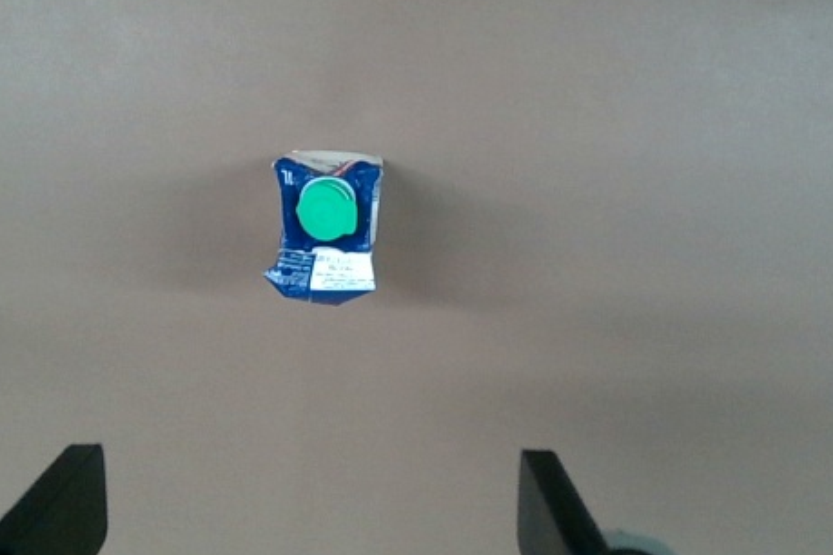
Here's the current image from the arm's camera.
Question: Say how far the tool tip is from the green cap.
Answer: Around 22.3 cm to the green cap.

